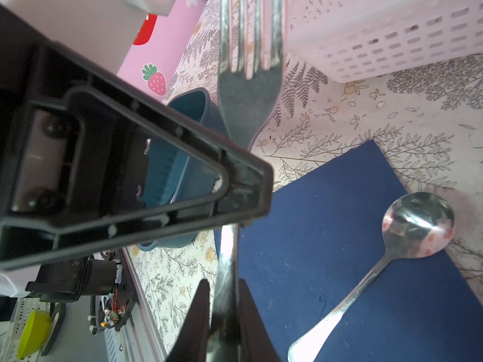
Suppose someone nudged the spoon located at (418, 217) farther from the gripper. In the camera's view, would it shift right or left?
right
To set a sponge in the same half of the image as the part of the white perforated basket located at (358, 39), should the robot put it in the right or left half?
right
